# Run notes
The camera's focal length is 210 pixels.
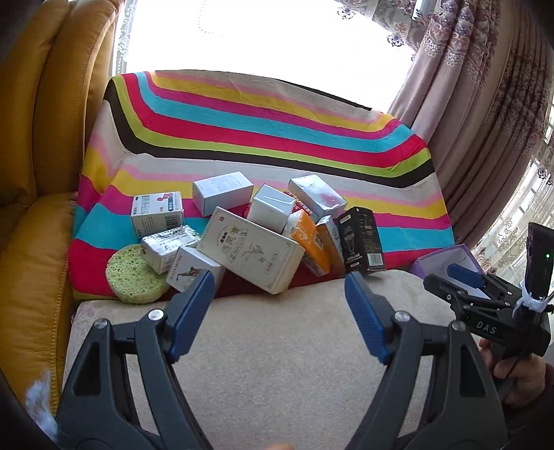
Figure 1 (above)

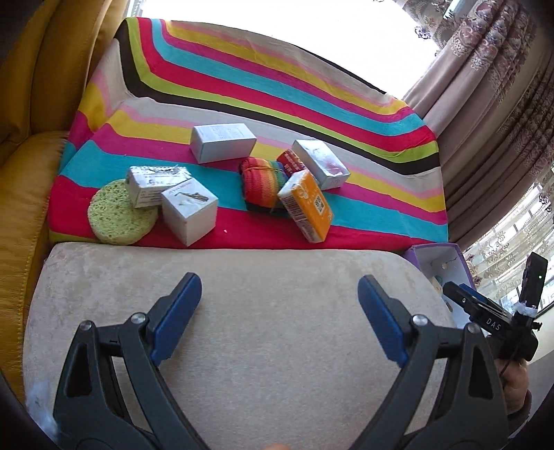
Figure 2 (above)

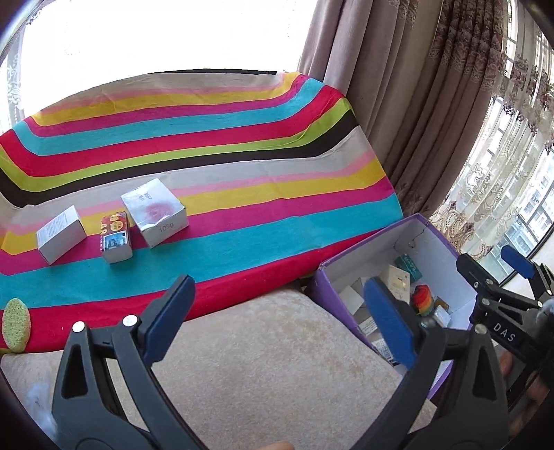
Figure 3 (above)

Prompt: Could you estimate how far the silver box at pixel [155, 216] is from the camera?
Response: 226 millimeters

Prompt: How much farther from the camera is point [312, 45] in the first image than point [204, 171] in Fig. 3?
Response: 165 millimeters

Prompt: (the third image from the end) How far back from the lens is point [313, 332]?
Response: 154 millimeters

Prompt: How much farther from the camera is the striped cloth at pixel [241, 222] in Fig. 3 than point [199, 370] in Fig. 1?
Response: 187 millimeters

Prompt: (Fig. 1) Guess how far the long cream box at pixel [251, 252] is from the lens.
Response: 195 millimeters

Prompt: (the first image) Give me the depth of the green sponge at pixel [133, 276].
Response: 176 millimeters

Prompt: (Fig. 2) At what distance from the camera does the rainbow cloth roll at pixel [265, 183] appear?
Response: 241 millimeters

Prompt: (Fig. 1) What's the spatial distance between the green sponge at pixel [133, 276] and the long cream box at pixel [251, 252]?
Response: 129 millimeters

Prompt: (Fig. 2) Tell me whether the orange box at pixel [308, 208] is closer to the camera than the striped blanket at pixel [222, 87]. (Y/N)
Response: Y

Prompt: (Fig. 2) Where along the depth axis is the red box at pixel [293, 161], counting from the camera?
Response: 284 millimeters

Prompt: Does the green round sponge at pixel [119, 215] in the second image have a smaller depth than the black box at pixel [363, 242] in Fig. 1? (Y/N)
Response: Y

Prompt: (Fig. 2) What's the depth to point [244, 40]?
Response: 450 millimeters

